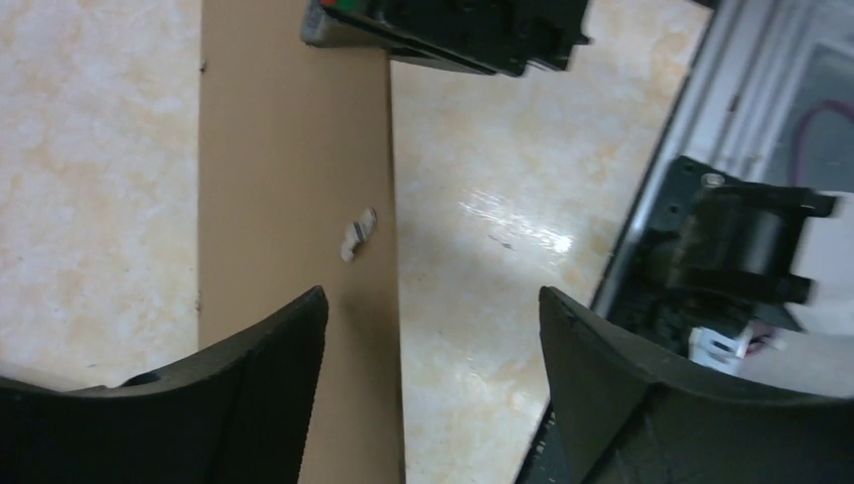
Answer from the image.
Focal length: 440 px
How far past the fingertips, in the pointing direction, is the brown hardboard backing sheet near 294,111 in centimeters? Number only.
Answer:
8.7
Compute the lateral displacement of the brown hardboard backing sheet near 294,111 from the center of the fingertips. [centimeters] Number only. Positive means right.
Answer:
-6.2
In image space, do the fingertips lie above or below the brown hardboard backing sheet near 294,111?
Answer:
below
